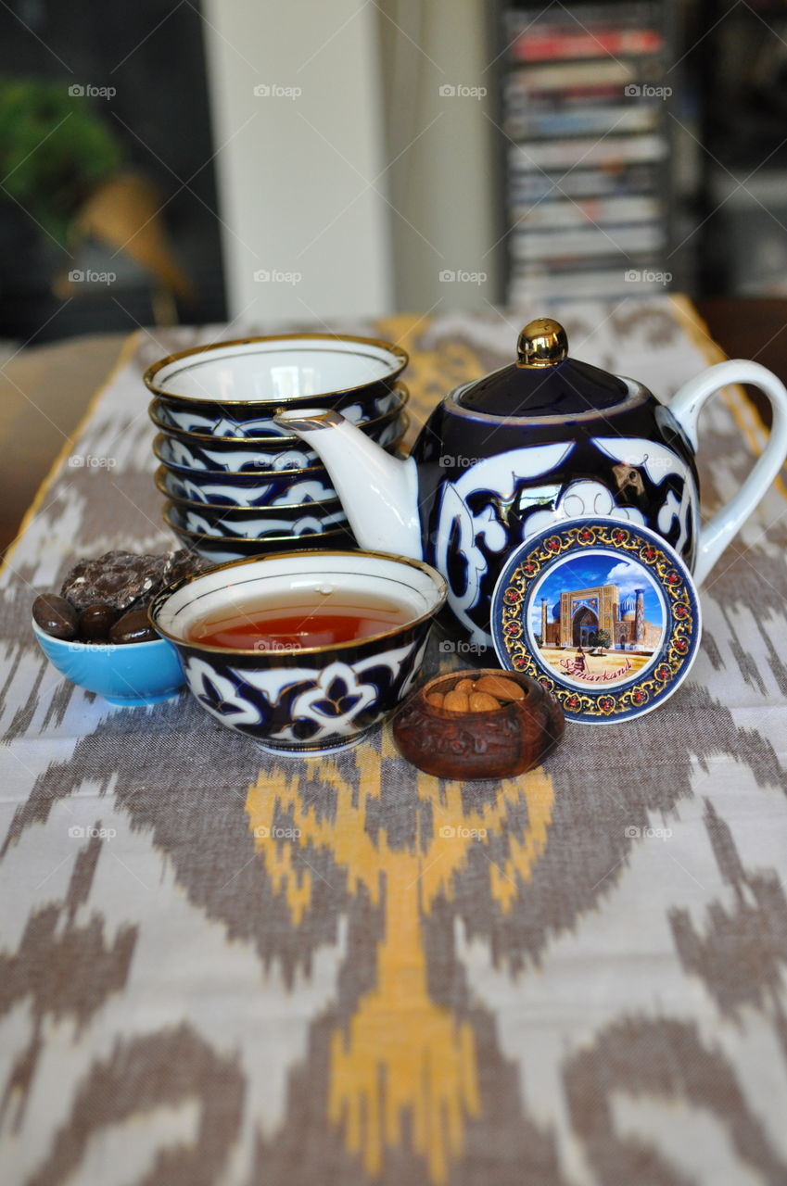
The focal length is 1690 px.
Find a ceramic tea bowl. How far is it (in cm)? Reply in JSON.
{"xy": [304, 674], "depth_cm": 62.5}
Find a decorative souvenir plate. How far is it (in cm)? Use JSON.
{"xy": [599, 618], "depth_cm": 66.9}
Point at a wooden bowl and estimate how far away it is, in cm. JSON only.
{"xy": [478, 731], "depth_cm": 62.4}
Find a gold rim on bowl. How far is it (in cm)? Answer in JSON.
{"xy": [307, 553], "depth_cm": 69.7}
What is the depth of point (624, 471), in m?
0.674
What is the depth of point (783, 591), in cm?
78.4
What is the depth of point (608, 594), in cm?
66.7
